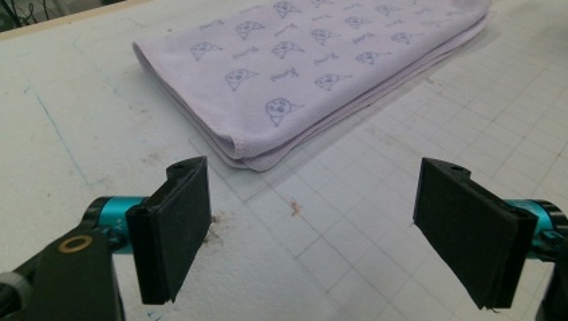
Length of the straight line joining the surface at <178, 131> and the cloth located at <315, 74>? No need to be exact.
approx. 12 centimeters
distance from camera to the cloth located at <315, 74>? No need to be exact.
approx. 25 centimeters
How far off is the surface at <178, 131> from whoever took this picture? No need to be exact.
approx. 22 centimeters
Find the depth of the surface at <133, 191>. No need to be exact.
approx. 18 centimeters
